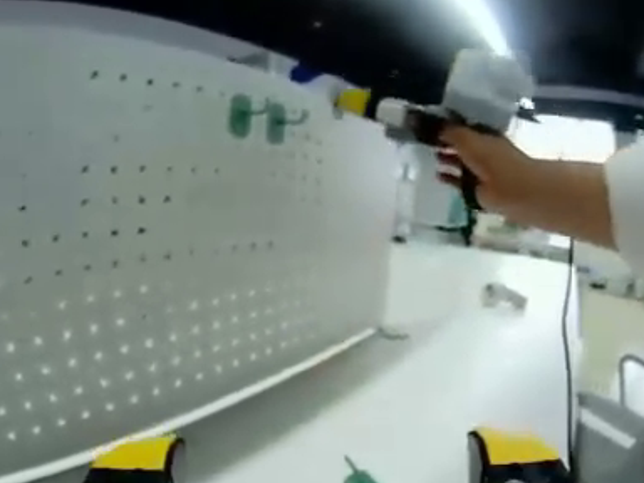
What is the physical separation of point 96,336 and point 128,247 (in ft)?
0.26

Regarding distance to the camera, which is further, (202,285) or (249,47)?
(249,47)

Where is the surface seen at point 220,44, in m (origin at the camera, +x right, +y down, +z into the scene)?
(-0.940, -1.867, 2.889)

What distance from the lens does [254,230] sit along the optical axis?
0.38m

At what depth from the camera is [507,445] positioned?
0.08 m

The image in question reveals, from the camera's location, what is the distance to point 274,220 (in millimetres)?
398

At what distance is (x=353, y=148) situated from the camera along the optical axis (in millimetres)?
501

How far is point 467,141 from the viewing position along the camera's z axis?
282mm

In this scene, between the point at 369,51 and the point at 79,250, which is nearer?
the point at 79,250

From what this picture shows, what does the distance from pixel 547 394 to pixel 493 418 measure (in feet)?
0.38

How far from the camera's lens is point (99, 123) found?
0.23 meters

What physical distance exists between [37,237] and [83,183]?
5.4cm

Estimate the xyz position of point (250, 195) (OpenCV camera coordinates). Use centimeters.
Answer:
(-7.4, -4.9, 36.5)

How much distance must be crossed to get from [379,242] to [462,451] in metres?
0.37

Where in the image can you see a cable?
(566, 342)

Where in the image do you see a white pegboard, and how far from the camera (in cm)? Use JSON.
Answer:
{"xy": [116, 247], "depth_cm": 25.7}

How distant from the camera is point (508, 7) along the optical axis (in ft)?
7.59

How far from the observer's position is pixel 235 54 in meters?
3.04

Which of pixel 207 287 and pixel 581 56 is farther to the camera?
pixel 581 56
